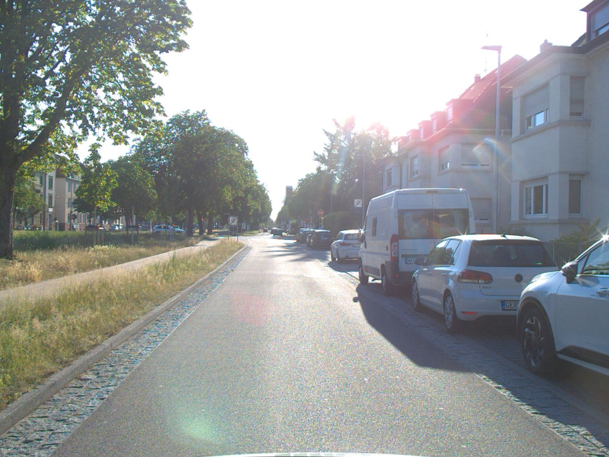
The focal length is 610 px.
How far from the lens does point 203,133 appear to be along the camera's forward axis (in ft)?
180

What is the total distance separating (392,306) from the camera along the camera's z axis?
40.7ft

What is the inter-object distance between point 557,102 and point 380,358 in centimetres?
1621

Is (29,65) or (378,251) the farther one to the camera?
(378,251)

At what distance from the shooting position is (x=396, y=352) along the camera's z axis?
7.49 meters

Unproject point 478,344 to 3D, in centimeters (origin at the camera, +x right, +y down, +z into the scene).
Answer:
(238, 151, 845)

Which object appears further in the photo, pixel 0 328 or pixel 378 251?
pixel 378 251

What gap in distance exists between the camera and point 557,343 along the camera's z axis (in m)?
6.51

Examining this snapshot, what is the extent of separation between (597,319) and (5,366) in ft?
17.8

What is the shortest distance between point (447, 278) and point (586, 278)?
154 inches

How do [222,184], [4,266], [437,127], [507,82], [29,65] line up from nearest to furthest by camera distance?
[29,65]
[4,266]
[507,82]
[437,127]
[222,184]

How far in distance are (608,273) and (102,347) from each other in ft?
18.0

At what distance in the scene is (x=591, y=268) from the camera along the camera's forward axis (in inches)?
236

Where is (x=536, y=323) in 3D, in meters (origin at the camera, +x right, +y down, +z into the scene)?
(2.60, 1.02, 6.96)

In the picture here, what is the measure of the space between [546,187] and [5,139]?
17.6 m

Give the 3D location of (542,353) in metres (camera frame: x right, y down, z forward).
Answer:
(2.62, 1.31, 6.84)

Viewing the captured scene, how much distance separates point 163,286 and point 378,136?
5599 cm

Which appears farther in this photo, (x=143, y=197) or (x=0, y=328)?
(x=143, y=197)

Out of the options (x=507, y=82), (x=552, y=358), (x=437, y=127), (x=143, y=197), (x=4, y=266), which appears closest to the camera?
(x=552, y=358)

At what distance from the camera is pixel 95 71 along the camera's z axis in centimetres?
1615

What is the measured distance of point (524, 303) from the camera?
7.11m

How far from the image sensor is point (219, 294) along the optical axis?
14.1m

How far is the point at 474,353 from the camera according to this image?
25.3 ft
